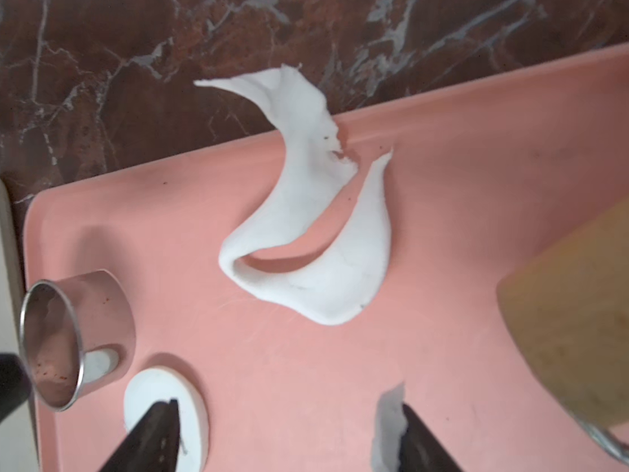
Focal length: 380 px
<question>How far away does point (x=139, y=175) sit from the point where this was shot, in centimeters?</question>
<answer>21.3 cm</answer>
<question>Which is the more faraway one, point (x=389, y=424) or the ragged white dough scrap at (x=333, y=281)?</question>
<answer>the ragged white dough scrap at (x=333, y=281)</answer>
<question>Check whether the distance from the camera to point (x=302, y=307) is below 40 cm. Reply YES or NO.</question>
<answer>YES</answer>
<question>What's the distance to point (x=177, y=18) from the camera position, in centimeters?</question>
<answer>19.9 cm</answer>
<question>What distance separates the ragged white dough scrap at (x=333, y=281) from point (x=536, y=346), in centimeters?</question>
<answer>7.5 cm</answer>
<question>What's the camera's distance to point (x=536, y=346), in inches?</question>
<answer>4.0 in</answer>
